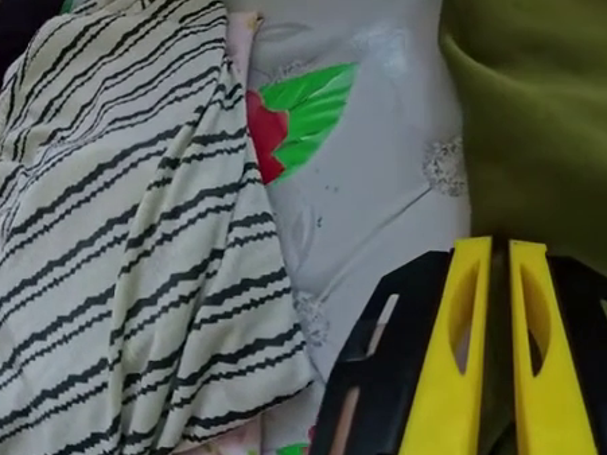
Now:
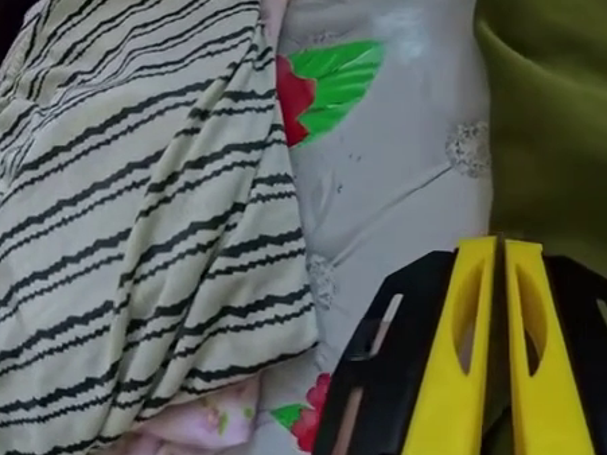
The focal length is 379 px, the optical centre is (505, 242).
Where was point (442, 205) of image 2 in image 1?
[423, 227]
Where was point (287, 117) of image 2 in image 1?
[261, 154]
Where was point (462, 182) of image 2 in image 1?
[443, 202]
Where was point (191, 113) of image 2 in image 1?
[162, 164]
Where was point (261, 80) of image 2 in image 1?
[231, 119]
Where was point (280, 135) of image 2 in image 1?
[255, 174]
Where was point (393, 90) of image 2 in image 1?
[365, 114]
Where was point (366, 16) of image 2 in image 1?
[333, 40]
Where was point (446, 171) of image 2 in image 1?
[426, 192]
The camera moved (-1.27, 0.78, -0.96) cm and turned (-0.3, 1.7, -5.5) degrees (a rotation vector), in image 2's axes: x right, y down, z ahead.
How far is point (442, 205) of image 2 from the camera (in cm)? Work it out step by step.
Match in image 1: (423, 227)
Lens distortion: small
Without the rotation = (423, 227) rotated by (0.3, -1.7, 5.5) degrees = (413, 217)
Disparity in x = 413 − 442 = -29 px
Pixels from centre = 413 − 505 = -92 px
Depth = (focal length × move right − pixels from centre × move ahead) ÷ disparity = (379 × (-1.27) − (-92) × (-0.96)) ÷ (-29) = (-481.33 − 88.32) ÷ (-29) = -569.65 ÷ (-29) = 19.6 cm
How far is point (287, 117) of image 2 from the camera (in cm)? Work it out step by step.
Match in image 1: (261, 154)
Lens distortion: too large to triangulate
Depth by eye ≈ 20.1 cm
